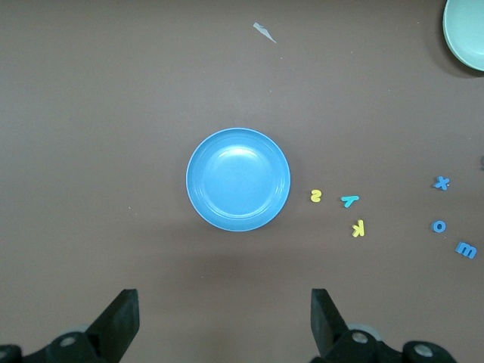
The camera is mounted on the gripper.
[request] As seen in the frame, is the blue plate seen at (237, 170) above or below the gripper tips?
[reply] above
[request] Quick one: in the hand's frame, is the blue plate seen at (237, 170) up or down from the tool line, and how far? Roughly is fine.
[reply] up by 2 in
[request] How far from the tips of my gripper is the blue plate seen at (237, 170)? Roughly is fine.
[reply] 16 in
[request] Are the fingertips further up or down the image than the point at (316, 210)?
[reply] down
